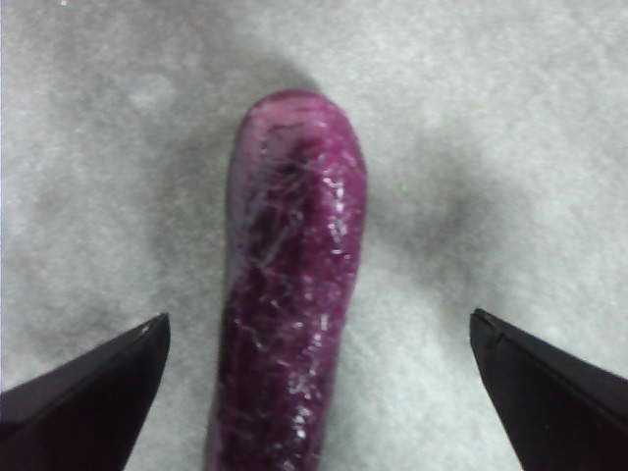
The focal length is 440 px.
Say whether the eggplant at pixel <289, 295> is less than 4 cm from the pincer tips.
Yes

